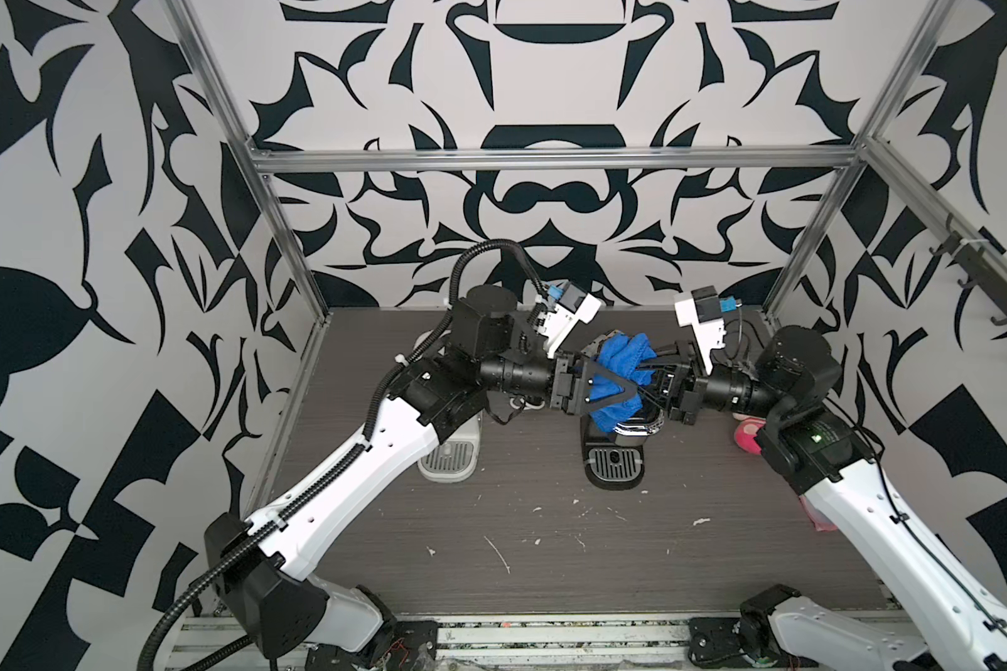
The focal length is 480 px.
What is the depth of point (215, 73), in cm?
81.0
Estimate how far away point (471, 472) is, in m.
0.929
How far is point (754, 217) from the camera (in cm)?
106.1
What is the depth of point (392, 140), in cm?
92.6
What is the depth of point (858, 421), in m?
0.956
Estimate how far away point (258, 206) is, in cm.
99.5
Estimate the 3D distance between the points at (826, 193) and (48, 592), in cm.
140.8
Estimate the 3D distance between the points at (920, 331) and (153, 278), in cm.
123.7
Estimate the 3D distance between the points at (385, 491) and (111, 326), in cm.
47.6
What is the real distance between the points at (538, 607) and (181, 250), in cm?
82.7
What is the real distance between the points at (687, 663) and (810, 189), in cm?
94.7
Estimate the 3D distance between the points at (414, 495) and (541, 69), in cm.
80.9
